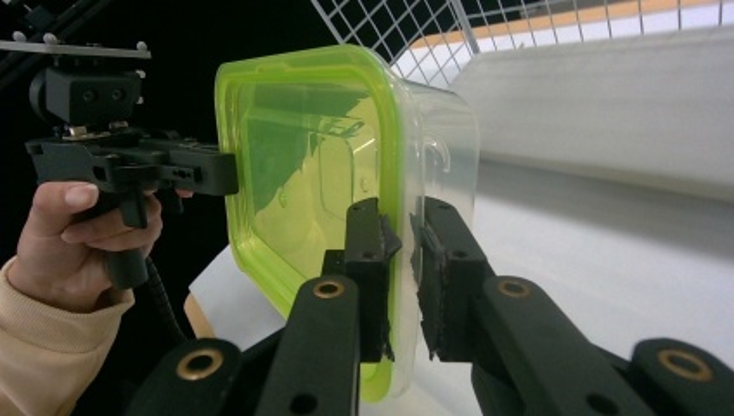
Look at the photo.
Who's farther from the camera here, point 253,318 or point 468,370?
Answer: point 253,318
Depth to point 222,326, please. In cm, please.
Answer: ~40.7 centimeters
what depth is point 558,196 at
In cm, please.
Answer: ~28.6 centimeters
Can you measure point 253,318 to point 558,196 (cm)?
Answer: ~30.8 centimeters
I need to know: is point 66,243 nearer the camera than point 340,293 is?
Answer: no
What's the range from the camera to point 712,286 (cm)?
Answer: ~19.9 centimeters
